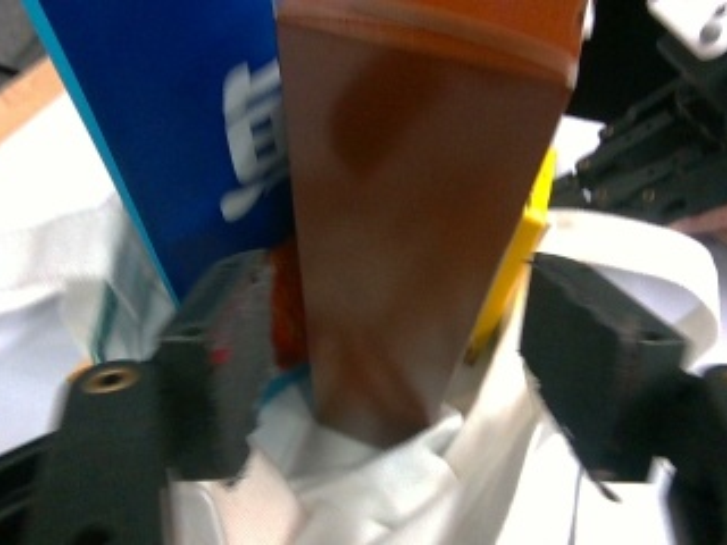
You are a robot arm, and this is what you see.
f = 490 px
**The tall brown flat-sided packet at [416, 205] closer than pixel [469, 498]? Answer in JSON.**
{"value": true}

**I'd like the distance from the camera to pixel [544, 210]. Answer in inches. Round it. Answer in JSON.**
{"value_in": 7}

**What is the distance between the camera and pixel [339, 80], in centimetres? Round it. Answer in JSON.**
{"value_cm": 9}

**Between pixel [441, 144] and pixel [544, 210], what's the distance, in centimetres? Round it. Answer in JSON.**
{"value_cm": 9}

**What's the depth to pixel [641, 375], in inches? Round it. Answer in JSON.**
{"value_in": 3}

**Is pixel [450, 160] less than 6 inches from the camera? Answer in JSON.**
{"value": true}

